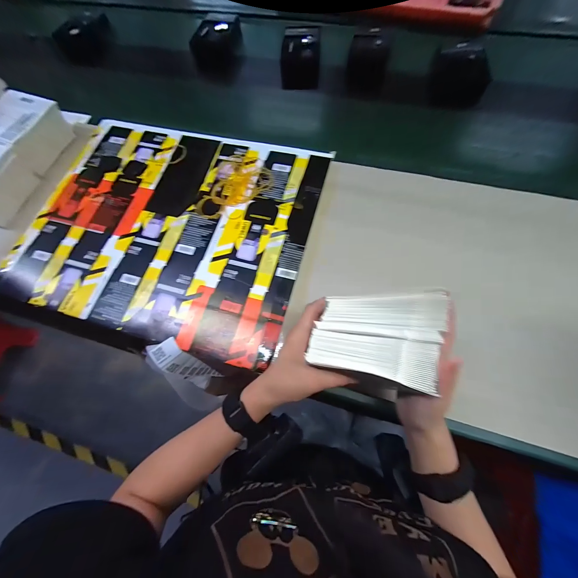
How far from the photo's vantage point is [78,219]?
0.48m

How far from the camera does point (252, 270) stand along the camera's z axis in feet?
1.36

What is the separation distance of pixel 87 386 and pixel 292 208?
51.68 inches

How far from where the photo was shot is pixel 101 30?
0.68 meters

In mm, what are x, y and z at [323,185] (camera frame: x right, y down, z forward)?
(60, -181, 459)

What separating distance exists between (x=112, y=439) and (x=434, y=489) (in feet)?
4.38

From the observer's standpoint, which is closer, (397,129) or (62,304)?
(62,304)

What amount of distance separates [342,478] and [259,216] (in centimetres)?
39.5

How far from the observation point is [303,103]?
649mm

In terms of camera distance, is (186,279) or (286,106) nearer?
(186,279)

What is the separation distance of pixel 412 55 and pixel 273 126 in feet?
1.12

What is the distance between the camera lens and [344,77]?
1.938 ft

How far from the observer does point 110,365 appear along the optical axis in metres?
1.22

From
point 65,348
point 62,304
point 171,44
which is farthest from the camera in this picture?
point 65,348

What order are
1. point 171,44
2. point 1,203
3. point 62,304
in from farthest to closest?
point 171,44 → point 1,203 → point 62,304

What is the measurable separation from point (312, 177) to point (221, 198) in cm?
16.5

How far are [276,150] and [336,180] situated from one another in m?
0.13

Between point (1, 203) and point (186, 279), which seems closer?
point (186, 279)

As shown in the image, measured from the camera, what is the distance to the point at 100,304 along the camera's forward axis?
1.363 feet

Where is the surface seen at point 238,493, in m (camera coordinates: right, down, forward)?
(-0.051, 0.204, 0.261)

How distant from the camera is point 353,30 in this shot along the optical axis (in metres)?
0.60

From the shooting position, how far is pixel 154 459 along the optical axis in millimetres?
295

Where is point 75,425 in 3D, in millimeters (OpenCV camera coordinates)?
(-920, 587, 1127)
